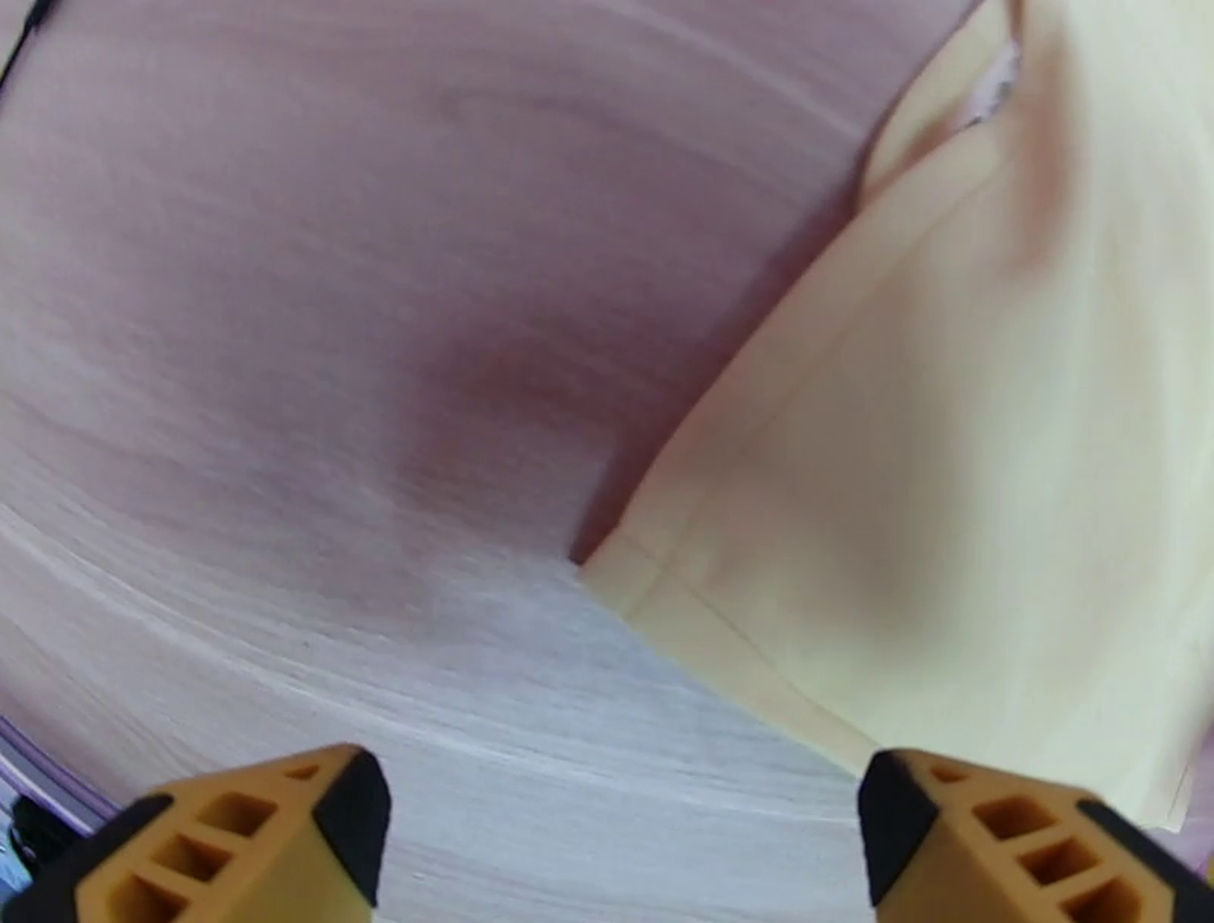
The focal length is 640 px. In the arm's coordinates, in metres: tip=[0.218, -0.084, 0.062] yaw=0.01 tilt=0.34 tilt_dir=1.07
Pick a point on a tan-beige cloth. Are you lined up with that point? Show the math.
Tan-beige cloth: pixel (924, 527)
Spot straight below the gripper: (584, 637)
Error right in the image: about 0.089 m
Error up in the image: about 0.022 m
Image right, in the arm's axes = (cos(yaw), sin(yaw)) = (cos(0.01), sin(0.01)) = (1.000, 0.010)
Image up, in the arm's axes = (-sin(yaw), cos(yaw)) = (-0.010, 1.000)
Move = error right * image right + error up * image up = 0.089 * (1.000, 0.010) + 0.022 * (-0.010, 1.000) = (0.089, 0.023) m
New position = tip + move = (0.218, -0.084) + (0.089, 0.023) = (0.307, -0.061) m
Length of the move = sqrt(0.089^2 + 0.023^2) = 0.092 m
Lined up (within 0.02 m)? 0.092 >= 0.02, so no
